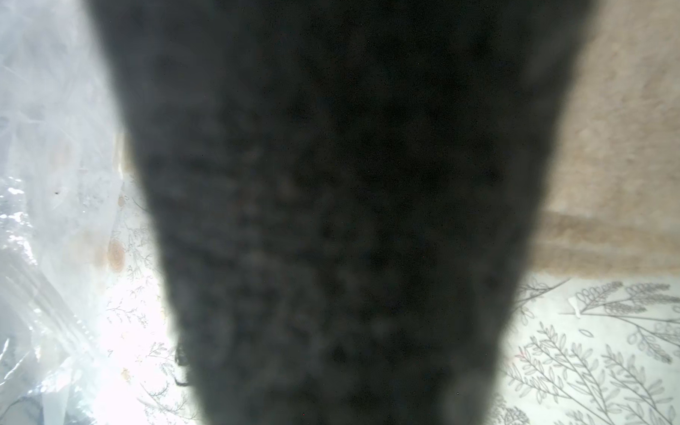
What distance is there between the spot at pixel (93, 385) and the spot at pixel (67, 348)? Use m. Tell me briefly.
Somewhere around 0.083 metres.

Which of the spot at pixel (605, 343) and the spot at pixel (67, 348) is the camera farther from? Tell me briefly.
I'd go with the spot at pixel (67, 348).

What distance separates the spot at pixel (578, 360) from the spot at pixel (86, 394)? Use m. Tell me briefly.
My estimate is 0.577 metres.

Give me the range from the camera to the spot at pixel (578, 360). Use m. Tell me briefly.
The spot at pixel (578, 360) sits about 0.133 metres away.

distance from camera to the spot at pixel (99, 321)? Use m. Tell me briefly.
The camera is 0.350 metres from the spot at pixel (99, 321).

